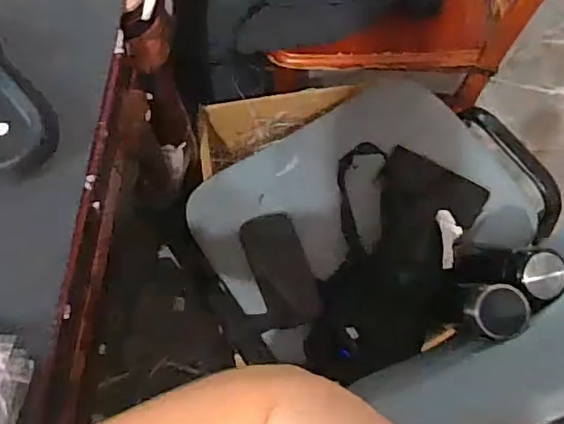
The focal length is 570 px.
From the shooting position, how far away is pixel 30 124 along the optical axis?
566 mm

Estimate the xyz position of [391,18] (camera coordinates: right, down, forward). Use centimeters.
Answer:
(19.3, -34.1, 101.2)

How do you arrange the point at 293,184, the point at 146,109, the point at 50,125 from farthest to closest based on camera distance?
1. the point at 293,184
2. the point at 146,109
3. the point at 50,125

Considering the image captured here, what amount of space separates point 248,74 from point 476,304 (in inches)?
25.41

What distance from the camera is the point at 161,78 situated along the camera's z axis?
0.86 m

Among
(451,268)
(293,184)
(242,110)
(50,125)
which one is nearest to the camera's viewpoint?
(50,125)

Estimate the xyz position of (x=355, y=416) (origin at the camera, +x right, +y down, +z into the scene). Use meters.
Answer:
(0.047, 0.130, 0.364)

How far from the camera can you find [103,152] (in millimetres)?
594

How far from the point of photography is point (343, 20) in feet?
3.33

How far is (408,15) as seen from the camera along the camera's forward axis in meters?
1.01

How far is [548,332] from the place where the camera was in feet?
1.90

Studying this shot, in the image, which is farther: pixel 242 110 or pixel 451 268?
pixel 242 110

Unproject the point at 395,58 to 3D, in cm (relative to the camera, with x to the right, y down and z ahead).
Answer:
(20.9, -28.3, 105.9)

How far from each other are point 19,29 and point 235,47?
0.42m

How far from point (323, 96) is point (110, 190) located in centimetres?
60.7

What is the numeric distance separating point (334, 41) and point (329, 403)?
79.7cm

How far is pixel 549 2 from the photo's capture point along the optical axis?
1.64m

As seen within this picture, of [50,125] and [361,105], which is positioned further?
[361,105]

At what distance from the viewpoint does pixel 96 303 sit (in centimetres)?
58.6

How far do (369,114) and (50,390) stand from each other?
2.055ft

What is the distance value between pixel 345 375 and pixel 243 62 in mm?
609

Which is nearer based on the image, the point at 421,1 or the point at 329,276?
the point at 329,276

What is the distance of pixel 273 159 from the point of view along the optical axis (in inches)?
36.25
